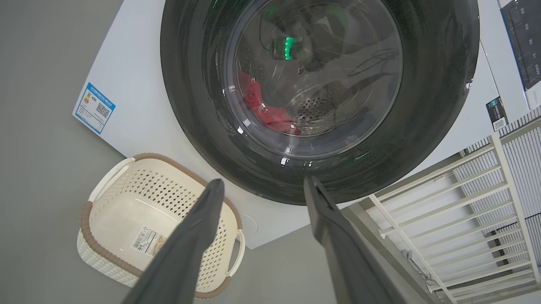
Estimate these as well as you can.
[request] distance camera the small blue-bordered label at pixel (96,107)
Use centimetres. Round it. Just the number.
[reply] 41
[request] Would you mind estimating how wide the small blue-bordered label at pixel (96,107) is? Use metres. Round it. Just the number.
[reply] 0.07
